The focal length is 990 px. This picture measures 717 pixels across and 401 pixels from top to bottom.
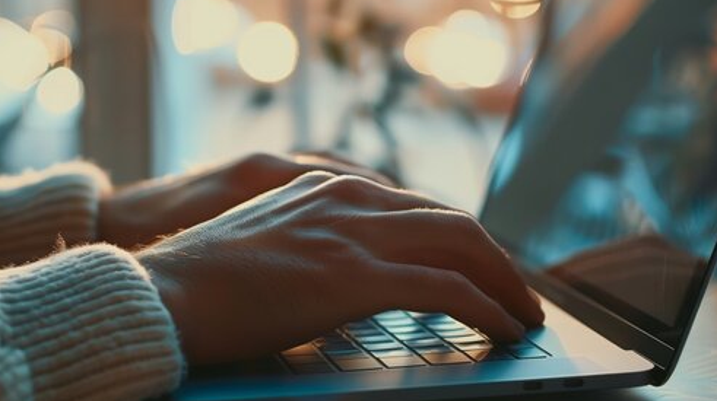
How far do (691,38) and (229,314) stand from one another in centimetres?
35

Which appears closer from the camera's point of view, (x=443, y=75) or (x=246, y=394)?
(x=246, y=394)

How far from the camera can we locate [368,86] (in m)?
2.06

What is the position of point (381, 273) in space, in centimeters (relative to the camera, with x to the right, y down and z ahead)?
(1, 4, 53)

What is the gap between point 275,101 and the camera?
2.11 m

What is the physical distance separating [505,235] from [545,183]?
0.08 meters

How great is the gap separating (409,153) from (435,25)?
27 cm

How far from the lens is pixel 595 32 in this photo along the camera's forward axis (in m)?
0.84

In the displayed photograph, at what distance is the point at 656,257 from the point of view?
570 mm

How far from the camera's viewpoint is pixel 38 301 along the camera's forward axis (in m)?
0.45

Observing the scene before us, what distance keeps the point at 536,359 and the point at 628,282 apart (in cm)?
11

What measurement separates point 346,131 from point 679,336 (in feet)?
5.24

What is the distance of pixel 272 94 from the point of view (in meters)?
2.10

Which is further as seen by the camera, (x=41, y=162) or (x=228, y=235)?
(x=41, y=162)

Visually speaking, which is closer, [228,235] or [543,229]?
[228,235]

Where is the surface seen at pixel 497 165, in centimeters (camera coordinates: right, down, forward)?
(14, -3, 98)

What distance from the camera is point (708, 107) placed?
0.58 meters

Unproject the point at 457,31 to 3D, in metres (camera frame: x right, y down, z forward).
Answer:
(0.21, -0.35, 2.06)

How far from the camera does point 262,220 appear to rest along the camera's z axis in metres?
0.56

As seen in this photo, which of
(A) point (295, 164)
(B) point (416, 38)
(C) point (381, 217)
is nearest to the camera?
(C) point (381, 217)

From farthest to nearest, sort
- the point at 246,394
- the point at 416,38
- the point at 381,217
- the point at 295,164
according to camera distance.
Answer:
the point at 416,38 > the point at 295,164 > the point at 381,217 > the point at 246,394

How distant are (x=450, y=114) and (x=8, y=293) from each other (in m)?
1.67

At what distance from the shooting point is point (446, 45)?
81.1 inches
